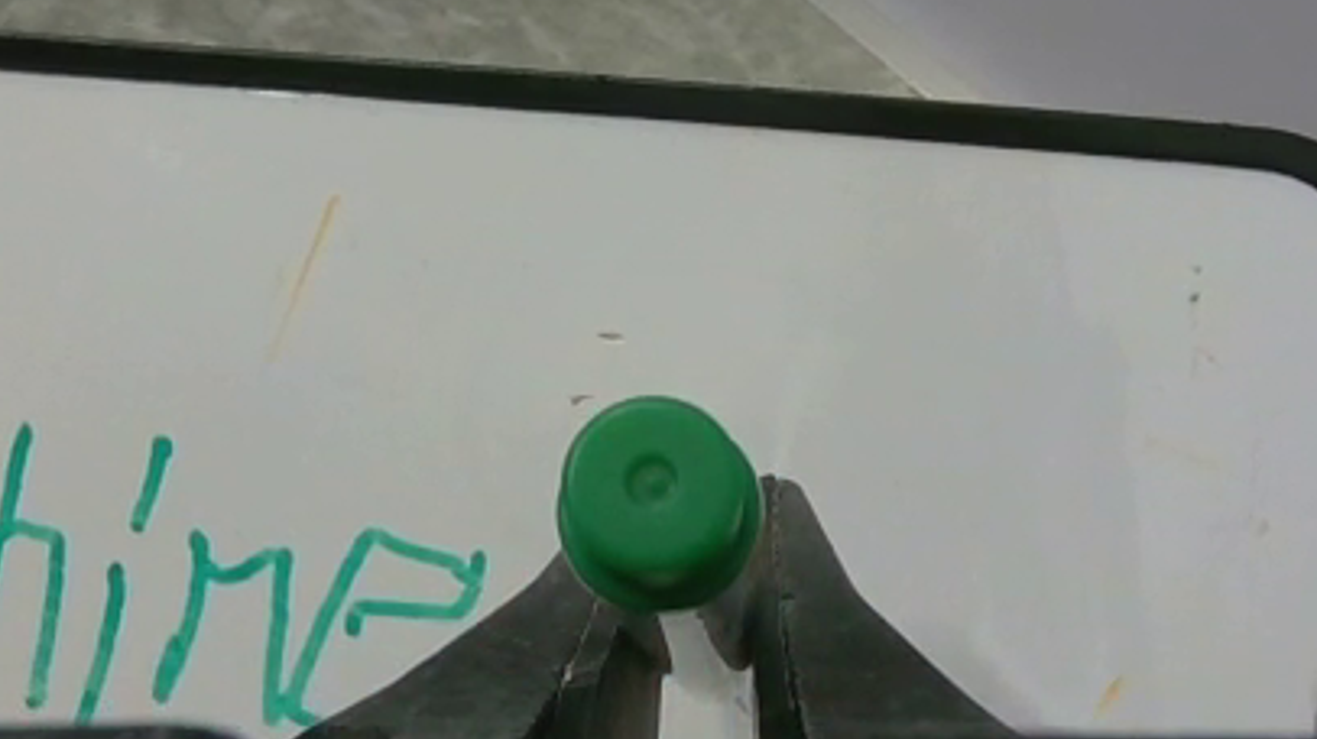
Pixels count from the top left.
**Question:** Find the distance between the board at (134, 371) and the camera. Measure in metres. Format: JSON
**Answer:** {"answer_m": 0.20}

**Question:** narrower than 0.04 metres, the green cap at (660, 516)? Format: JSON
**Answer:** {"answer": true}

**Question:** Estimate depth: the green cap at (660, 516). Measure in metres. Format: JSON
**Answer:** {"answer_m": 0.10}

